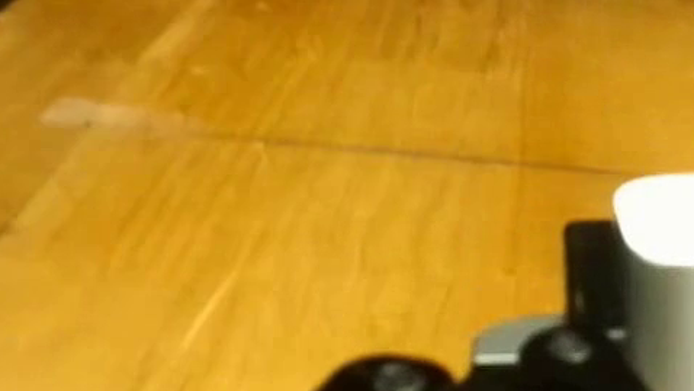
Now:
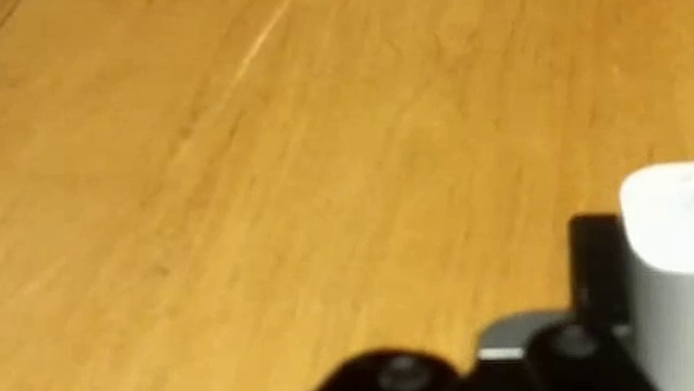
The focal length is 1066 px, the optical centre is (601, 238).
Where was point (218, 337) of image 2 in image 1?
out of view
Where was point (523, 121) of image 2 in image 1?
out of view
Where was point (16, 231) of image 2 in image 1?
out of view
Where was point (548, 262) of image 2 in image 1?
out of view
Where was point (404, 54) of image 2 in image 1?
[340, 330]
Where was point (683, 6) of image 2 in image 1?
hidden
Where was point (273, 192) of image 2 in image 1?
out of view
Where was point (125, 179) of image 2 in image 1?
out of view
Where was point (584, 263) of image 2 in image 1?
on the gripper
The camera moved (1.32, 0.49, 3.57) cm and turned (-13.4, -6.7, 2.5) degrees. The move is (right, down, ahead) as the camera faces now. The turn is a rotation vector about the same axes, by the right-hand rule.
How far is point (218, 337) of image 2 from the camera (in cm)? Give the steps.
Same point in image 1: out of view, so can't triangulate
Depth by eye ≈ 22.6 cm
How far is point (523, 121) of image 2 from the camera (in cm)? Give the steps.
Same point in image 1: out of view, so can't triangulate
Depth by eye ≈ 27.9 cm
